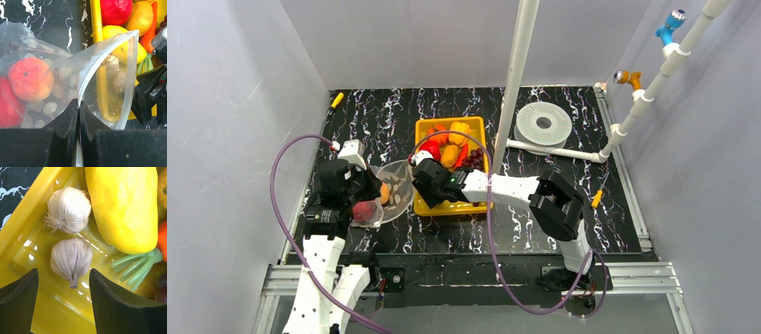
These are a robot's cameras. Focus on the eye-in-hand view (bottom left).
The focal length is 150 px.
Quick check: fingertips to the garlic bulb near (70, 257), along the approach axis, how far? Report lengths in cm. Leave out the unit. 1.0
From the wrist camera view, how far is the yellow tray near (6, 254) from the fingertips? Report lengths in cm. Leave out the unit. 5.1
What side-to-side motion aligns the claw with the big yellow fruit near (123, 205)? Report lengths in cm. right 5.9
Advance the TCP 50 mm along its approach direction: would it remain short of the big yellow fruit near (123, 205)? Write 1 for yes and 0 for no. 0
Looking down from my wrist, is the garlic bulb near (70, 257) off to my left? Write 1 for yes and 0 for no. 0
